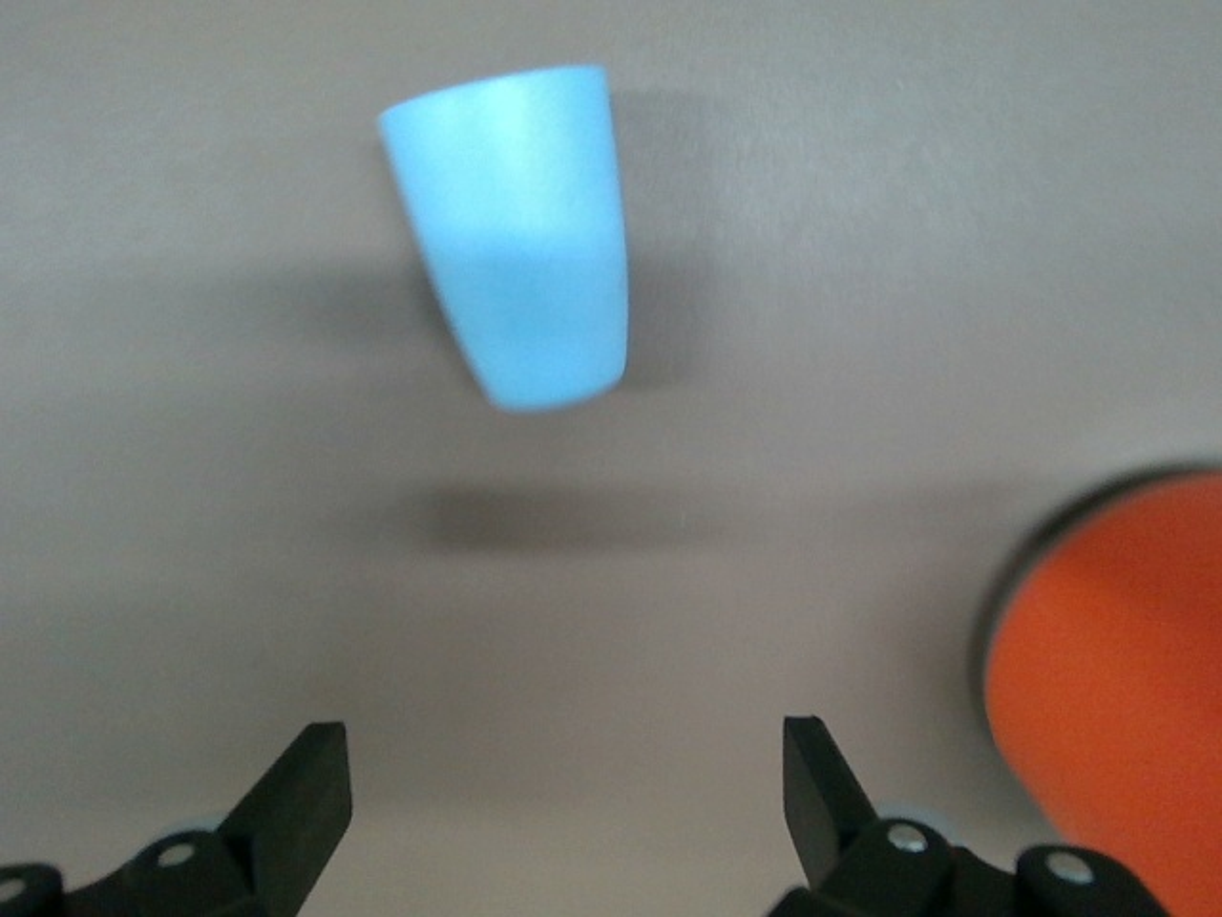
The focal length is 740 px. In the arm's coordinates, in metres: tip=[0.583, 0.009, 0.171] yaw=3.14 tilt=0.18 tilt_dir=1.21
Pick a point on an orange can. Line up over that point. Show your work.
Orange can: at (1100, 644)
Where the gripper would land: (611, 489)
Offset right in the picture ≈ 0.180 m
Offset up in the picture ≈ -0.036 m
Picture right, in the arm's axes = (cos(yaw), sin(yaw)) = (cos(3.14), sin(3.14)) = (-1.000, 0.002)
Picture up, in the arm's axes = (-sin(yaw), cos(yaw)) = (-0.002, -1.000)
Move = offset right * picture right + offset up * picture up = 0.180 * (-1.000, 0.002) + (-0.036) * (-0.002, -1.000) = (-0.180, 0.036) m
Target = tip + move = (0.583, 0.009) + (-0.180, 0.036) = (0.403, 0.045) m
Length of the move = sqrt((-0.180)^2 + 0.036^2) = 0.184 m
Lined up before moving (within 0.02 m)? 0.184 >= 0.02, so no
